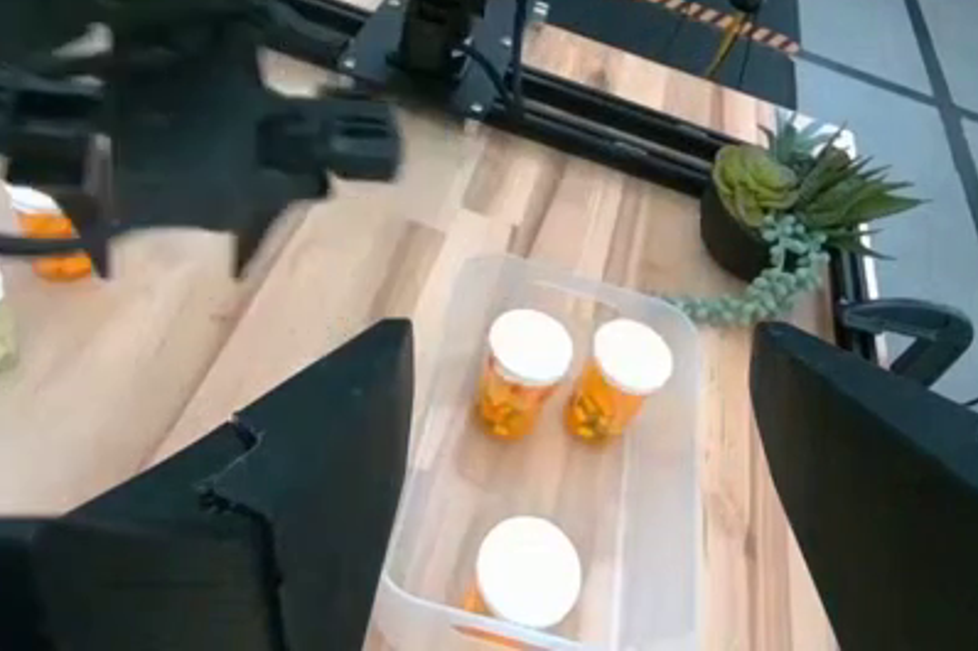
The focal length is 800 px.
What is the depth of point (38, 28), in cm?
20.5
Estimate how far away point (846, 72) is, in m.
2.668
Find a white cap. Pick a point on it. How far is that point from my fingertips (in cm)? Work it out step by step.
Where the fingertips would meet: at (593, 349), depth ≈ 10.9 cm
White cap: at (527, 563), depth ≈ 34.2 cm
Forward = object depth - fingertip depth = 34.2 - 10.9 = 23.3 cm
Right of the fingertips ≈ -0.6 cm
Down from the fingertips ≈ 13.2 cm
Straight-line distance = sqrt(forward^2 + right^2 + down^2) = sqrt(23.3^2 + (-0.6)^2 + 13.2^2) = 26.8 cm
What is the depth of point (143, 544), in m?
0.042
